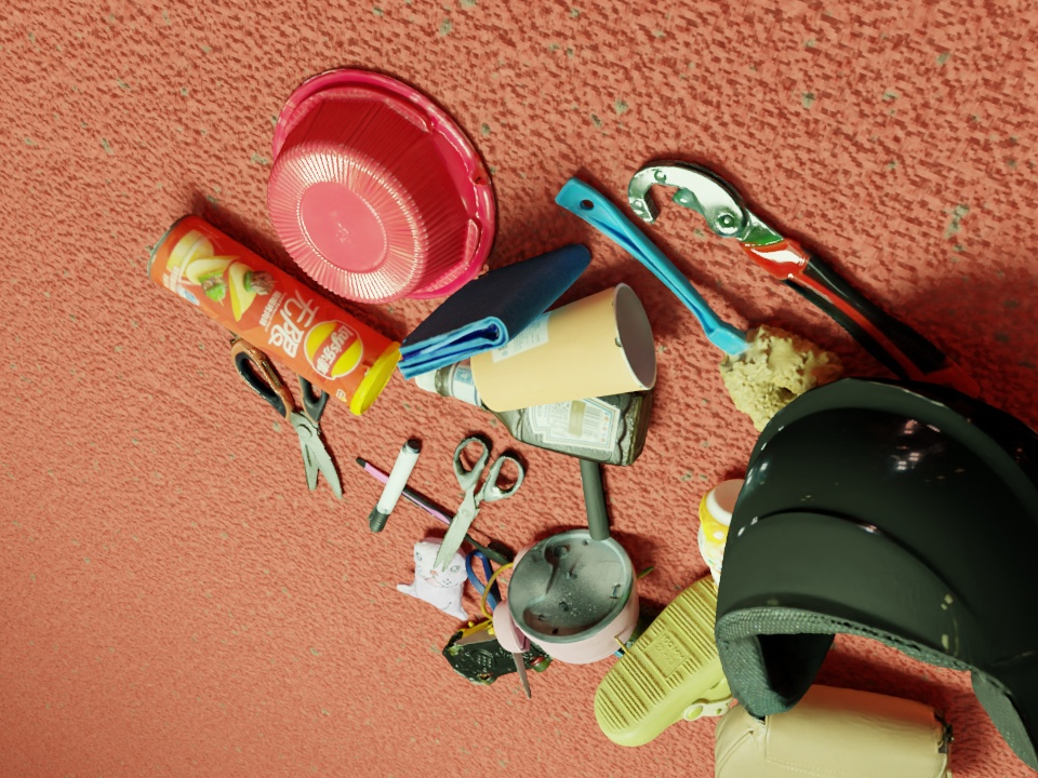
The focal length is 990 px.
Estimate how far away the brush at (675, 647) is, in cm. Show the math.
Edges: (605, 679), (725, 680)
Real size across the view ≈ 11.4 cm
Size in pixels = √((725 − 605)² + (680 − 679)²) = 120 px
Distance from the camera = focal length × real size ÷ size in pixels = 990 × 11.4 ÷ 120 = 94.0 cm
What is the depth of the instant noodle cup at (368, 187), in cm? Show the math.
Edges: (375, 72), (375, 304)
Real size across the view ≈ 17.4 cm
Size in pixels = 304 − 72 = 232 px
Distance from the camera = focal length × real size ÷ size in pixels = 990 × 17.4 ÷ 232 = 74.2 cm
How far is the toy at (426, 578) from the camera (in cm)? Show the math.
Edges: (397, 584), (468, 617)
Real size across the view ≈ 8.1 cm
Size in pixels = √((468 − 397)² + (617 − 584)²) = 78 px
Distance from the camera = focal length × real size ÷ size in pixels = 990 × 8.1 ÷ 78 = 102.8 cm
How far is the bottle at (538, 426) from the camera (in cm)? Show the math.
Edges: (413, 381), (648, 422)
Real size across the view ≈ 19.3 cm
Size in pixels = √((648 − 413)² + (422 − 381)²) = 239 px
Distance from the camera = focal length × real size ÷ size in pixels = 990 × 19.3 ÷ 239 = 79.9 cm
